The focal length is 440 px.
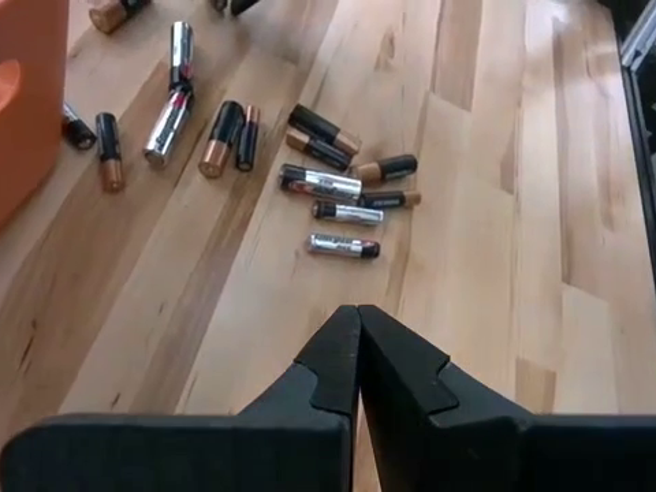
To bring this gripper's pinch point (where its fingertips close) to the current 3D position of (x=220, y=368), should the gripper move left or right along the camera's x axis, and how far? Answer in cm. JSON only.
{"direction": "left", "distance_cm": 6.0}

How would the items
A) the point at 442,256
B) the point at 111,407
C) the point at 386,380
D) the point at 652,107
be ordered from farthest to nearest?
the point at 652,107 → the point at 442,256 → the point at 111,407 → the point at 386,380

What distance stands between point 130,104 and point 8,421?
6.78 inches

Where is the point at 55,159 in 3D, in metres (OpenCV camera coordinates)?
(-0.136, -0.043, 0.218)

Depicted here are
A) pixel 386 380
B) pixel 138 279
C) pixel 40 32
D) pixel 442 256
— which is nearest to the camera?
pixel 386 380

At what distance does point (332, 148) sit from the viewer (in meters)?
0.285

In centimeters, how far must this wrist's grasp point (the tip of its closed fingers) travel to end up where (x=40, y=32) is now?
13.8

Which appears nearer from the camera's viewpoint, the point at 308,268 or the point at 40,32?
the point at 40,32

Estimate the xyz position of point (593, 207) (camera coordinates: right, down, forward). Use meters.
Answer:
(0.223, -0.033, 0.372)

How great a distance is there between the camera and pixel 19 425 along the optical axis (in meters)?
0.174

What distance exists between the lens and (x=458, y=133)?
1.141 ft

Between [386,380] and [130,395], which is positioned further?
[130,395]

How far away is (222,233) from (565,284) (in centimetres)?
24.6

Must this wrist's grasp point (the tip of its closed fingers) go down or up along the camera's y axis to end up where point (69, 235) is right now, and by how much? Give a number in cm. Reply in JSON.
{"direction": "up", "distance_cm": 2.5}

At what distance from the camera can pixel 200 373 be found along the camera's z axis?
207mm

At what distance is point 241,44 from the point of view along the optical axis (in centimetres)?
30.4

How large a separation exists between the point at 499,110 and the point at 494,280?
16.6 cm

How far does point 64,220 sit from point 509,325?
0.868ft

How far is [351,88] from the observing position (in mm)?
326

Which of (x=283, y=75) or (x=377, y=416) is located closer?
(x=377, y=416)

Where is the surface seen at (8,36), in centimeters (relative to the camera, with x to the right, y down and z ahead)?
(-9.1, -6.0, 12.4)

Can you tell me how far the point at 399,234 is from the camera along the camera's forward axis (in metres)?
0.285

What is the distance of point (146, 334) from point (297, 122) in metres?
0.158

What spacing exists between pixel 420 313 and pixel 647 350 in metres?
0.192

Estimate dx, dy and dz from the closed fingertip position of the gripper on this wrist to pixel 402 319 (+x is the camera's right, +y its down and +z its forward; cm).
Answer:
(3.5, 2.3, 15.0)

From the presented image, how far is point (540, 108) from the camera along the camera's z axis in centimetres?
40.4

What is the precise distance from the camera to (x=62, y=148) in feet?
0.745
